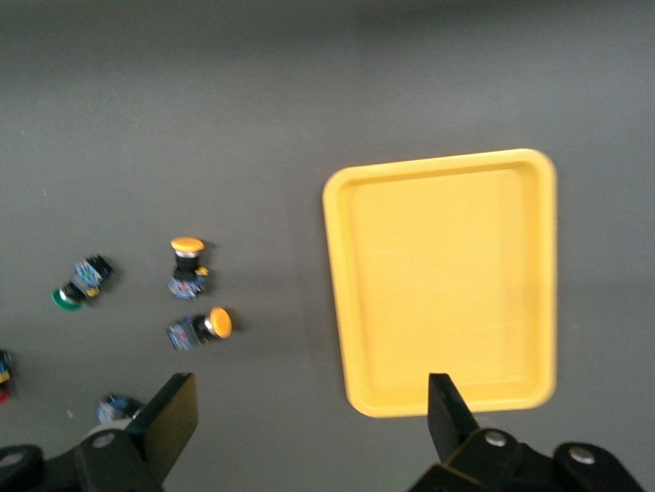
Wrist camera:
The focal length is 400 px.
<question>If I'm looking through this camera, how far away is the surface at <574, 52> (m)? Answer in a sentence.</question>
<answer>The camera sees the surface at <574, 52> at a depth of 0.446 m.</answer>
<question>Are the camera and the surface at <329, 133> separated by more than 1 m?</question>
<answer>no</answer>
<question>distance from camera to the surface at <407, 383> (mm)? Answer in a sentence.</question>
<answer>The distance between the lens and the surface at <407, 383> is 551 mm.</answer>
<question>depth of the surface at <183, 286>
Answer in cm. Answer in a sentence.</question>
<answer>From the viewpoint of this photo, the surface at <183, 286> is 52.7 cm away.</answer>
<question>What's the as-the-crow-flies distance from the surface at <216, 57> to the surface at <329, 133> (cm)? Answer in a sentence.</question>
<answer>Measured in 3D, the distance from the surface at <216, 57> to the surface at <329, 133> is 16.5 cm.</answer>
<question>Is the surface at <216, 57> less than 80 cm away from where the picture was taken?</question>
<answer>yes</answer>
